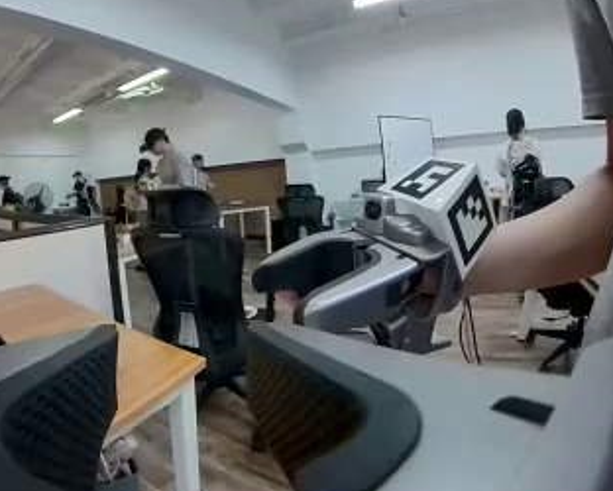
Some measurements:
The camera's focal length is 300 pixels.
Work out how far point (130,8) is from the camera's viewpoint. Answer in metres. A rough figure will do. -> 1.3
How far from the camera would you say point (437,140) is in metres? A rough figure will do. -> 4.0
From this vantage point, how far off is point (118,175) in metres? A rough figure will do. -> 4.6
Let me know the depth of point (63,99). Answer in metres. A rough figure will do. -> 3.7
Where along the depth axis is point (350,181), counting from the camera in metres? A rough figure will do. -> 4.4
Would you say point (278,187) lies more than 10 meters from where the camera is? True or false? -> false
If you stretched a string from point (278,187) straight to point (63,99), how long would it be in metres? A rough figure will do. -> 4.3
